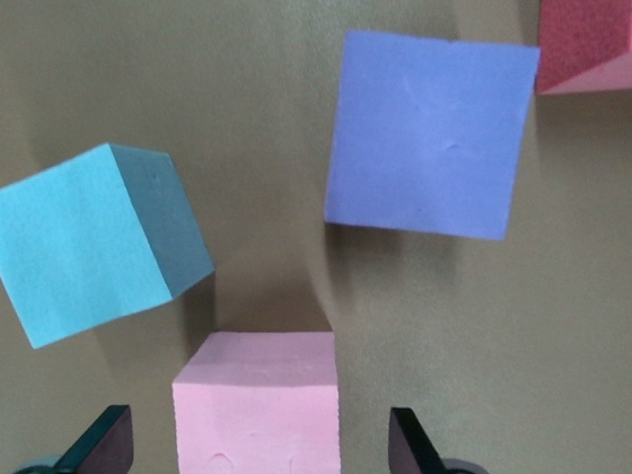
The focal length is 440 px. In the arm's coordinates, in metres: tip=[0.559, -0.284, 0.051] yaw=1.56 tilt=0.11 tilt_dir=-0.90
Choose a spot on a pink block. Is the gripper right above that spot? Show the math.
Pink block: at (255, 396)
Going straight down, the gripper lands at: (260, 431)
Error right in the image: about -0.001 m
Error up in the image: about 0.015 m
Image right, in the arm's axes = (cos(yaw), sin(yaw)) = (cos(1.56), sin(1.56)) = (0.011, 1.000)
Image up, in the arm's axes = (-sin(yaw), cos(yaw)) = (-1.000, 0.011)
Move = error right * image right + error up * image up = -0.001 * (0.011, 1.000) + 0.015 * (-1.000, 0.011) = (-0.015, -0.001) m
New position = tip + move = (0.559, -0.284) + (-0.015, -0.001) = (0.544, -0.285) m
Distance to move = sqrt((-0.015)^2 + (-0.001)^2) = 0.015 m
Lined up (within 0.02 m)? 0.015 < 0.02, so yes
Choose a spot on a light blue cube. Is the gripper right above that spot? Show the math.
Light blue cube: at (93, 239)
Going straight down, the gripper lands at: (260, 431)
Error right in the image: about -0.058 m
Error up in the image: about 0.073 m
Image right, in the arm's axes = (cos(yaw), sin(yaw)) = (cos(1.56), sin(1.56)) = (0.011, 1.000)
Image up, in the arm's axes = (-sin(yaw), cos(yaw)) = (-1.000, 0.011)
Move = error right * image right + error up * image up = -0.058 * (0.011, 1.000) + 0.073 * (-1.000, 0.011) = (-0.074, -0.057) m
New position = tip + move = (0.559, -0.284) + (-0.074, -0.057) = (0.485, -0.341) m
Distance to move = sqrt((-0.074)^2 + (-0.057)^2) = 0.093 m
Lined up (within 0.02 m)? 0.093 >= 0.02, so no
